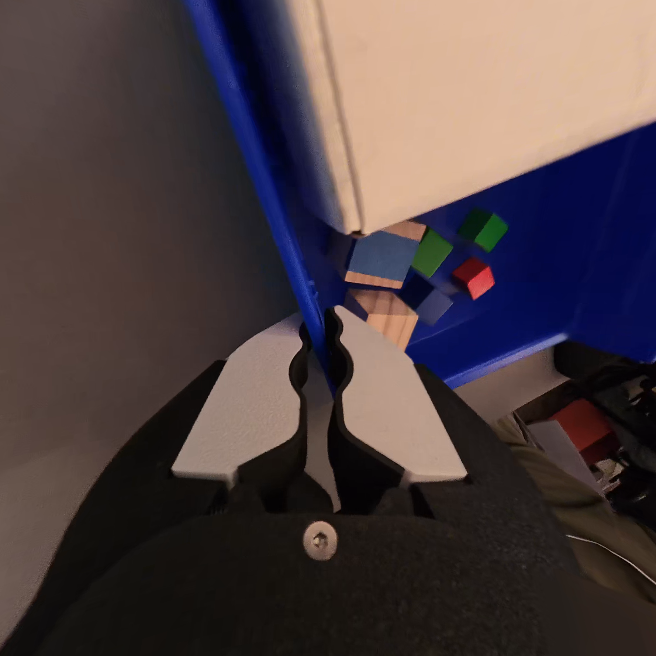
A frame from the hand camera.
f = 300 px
Operator: Identify whichever of pixel [301, 178] and pixel [459, 120] lies farther from the camera.
Robot: pixel [301, 178]
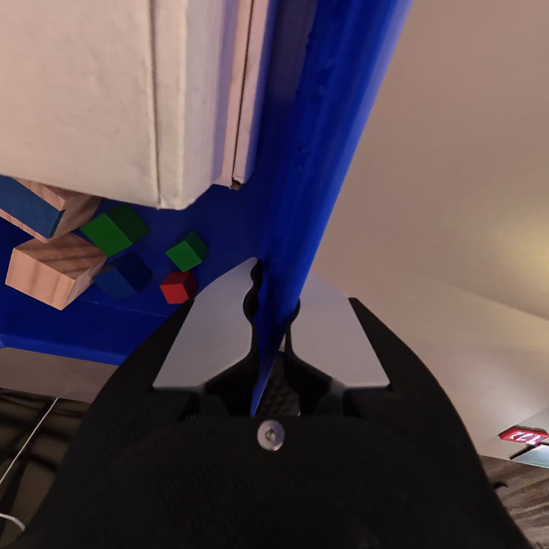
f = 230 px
Operator: Identify whichever of pixel [533, 169] and pixel [141, 395] lies farther from the camera.
Robot: pixel [533, 169]
